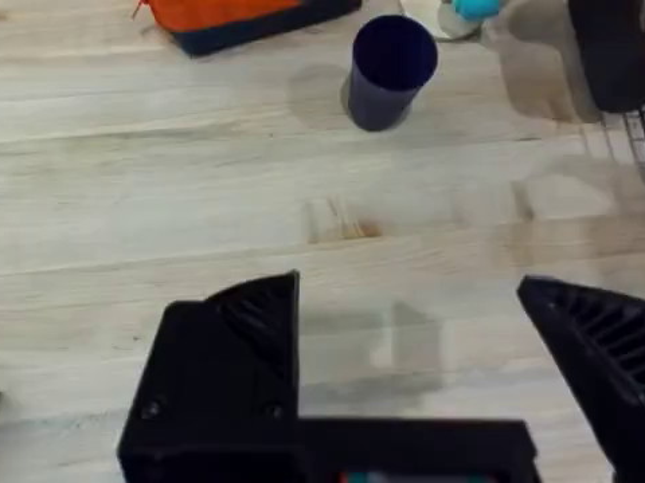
is pixel (149, 39) further away than 0.3 m from cam
Answer in JSON.
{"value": true}
What is the distance between the camera and pixel (485, 303) (meters)? Answer in JSON.
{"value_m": 0.500}
Depth of pixel (34, 220) from the viewer (meters)? Answer in JSON.
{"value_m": 0.476}
Check whether the distance from the camera to pixel (116, 121) is below 0.3 m. Answer in JSON.
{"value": false}
Looking at this photo, what's the depth of pixel (414, 203) (meters)? Answer in JSON.
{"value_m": 0.515}
distance from camera to pixel (231, 67) (meters)? Answer in JSON.
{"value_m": 0.529}
I'd like to know the distance between pixel (414, 203) and pixel (149, 39). Answer in meters. Answer in JSON.
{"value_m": 0.336}
